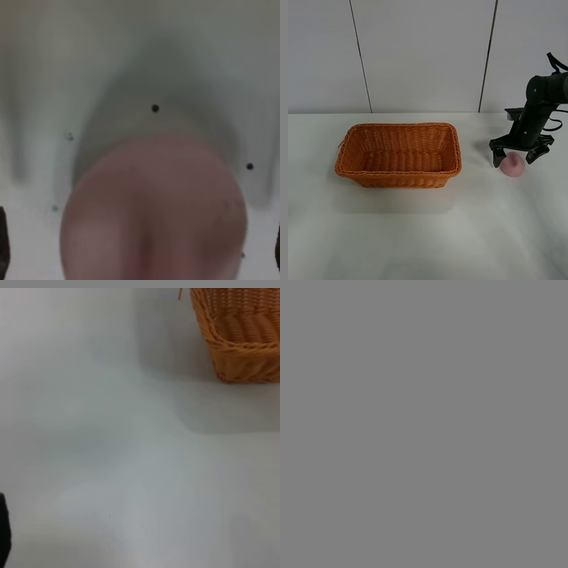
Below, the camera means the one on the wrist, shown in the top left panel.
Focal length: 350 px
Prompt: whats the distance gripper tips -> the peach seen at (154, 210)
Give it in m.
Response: 0.010 m

